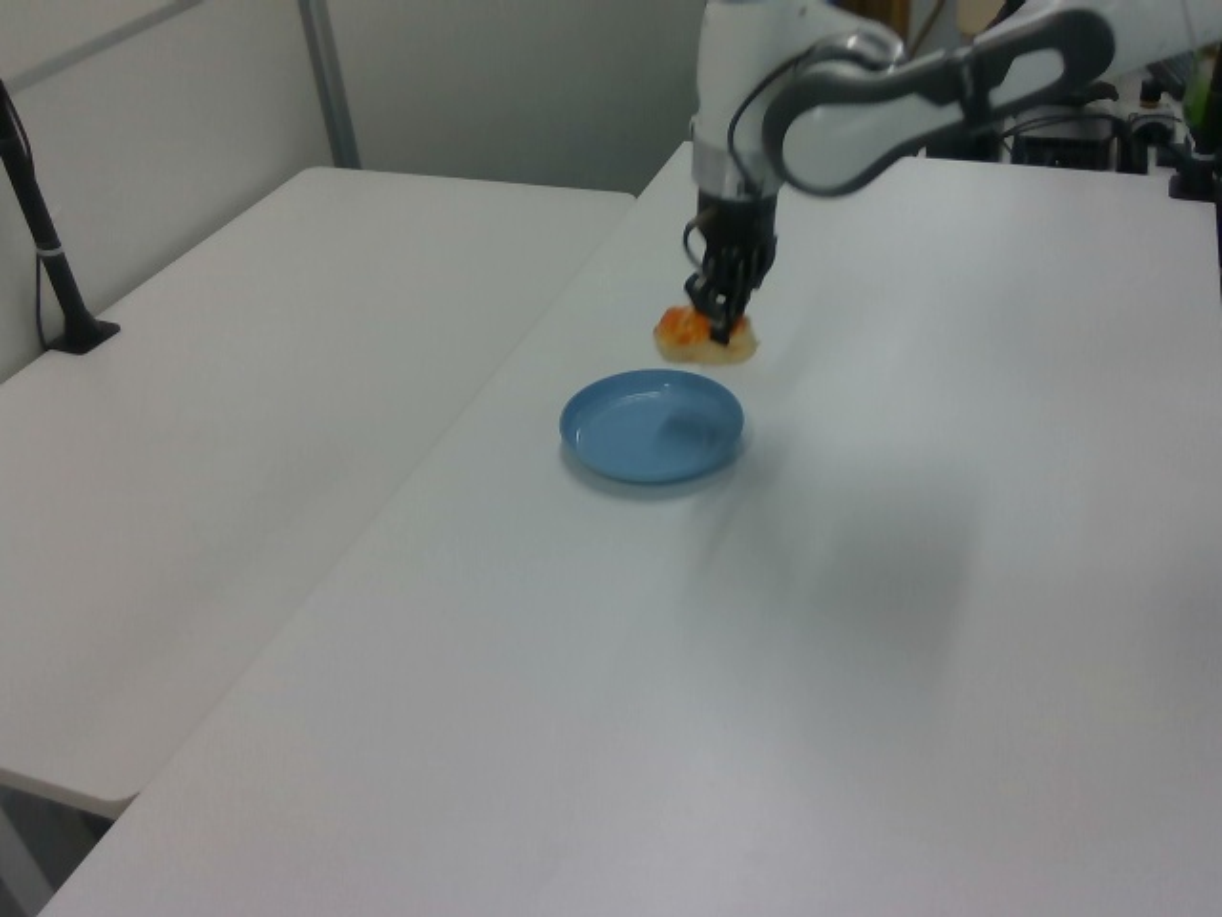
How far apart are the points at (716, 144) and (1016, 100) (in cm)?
26.2
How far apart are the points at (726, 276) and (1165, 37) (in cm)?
42.1
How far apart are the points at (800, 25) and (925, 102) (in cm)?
14.6
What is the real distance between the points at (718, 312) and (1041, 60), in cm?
38.9
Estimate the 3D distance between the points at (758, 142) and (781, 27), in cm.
9.9
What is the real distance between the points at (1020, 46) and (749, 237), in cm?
31.0
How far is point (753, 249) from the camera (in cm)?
112.2
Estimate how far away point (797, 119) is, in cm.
88.7
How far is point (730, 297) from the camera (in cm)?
113.2
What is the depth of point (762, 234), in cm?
107.9
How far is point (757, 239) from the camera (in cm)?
108.0
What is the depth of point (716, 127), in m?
1.006
